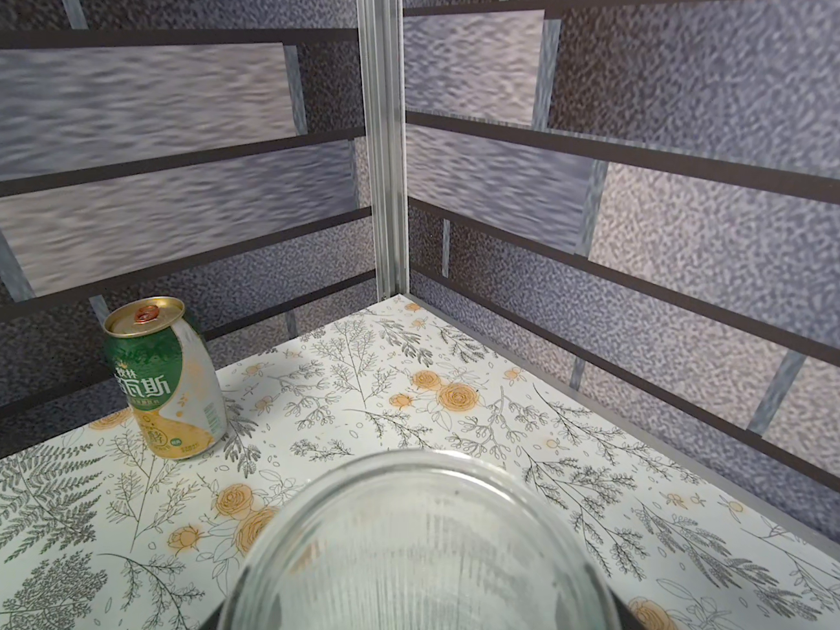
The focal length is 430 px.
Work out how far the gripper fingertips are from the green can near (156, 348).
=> 28.7 cm
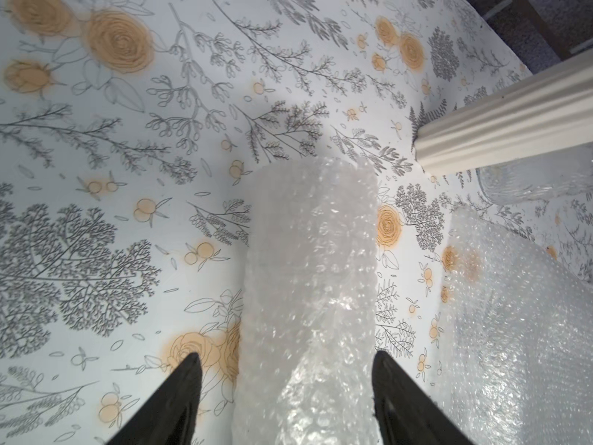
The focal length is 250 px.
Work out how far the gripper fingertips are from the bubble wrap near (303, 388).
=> 4.6 cm
